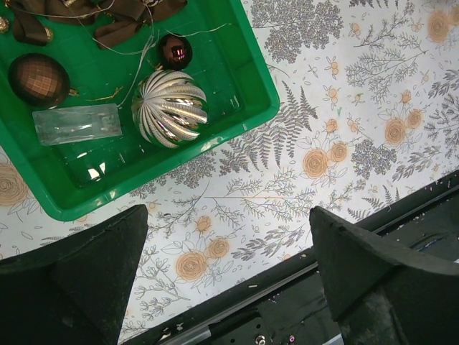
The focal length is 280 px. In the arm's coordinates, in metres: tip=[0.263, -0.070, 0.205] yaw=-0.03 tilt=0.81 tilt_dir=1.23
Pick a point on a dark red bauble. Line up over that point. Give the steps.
Dark red bauble: pixel (176, 50)
Going straight down, the gripper lands at: (179, 174)
Error right in the picture ~ -0.007 m
Error up in the picture ~ 0.131 m
Picture right, in the arm's axes = (cos(yaw), sin(yaw)) = (cos(-0.03), sin(-0.03)) = (1.000, -0.030)
Picture up, in the arm's axes = (-sin(yaw), cos(yaw)) = (0.030, 1.000)
Move = error right * picture right + error up * picture up = -0.007 * (1.000, -0.030) + 0.131 * (0.030, 1.000) = (-0.003, 0.131) m
New position = tip + move = (0.263, -0.070) + (-0.003, 0.131) = (0.260, 0.061) m
Distance to move = sqrt((-0.003)**2 + 0.131**2) = 0.131 m
Already lined up (within 0.02 m)? 0.131 >= 0.02, so no
